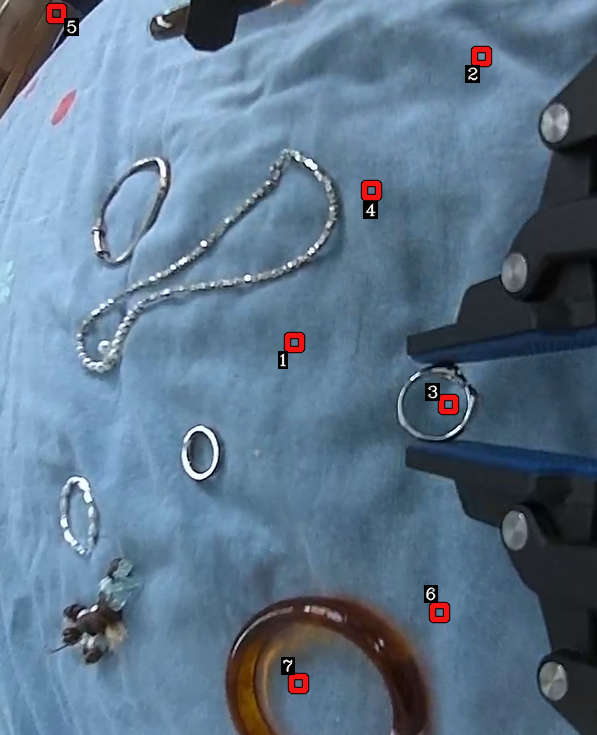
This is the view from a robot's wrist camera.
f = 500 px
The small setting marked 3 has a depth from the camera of 0.142 m.
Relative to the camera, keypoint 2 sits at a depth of 0.154 m.
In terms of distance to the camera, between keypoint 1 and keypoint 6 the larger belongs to keypoint 1.
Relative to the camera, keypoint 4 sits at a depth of 0.171 m.
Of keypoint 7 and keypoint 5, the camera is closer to keypoint 7.
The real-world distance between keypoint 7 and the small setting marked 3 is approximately 0.110 m.
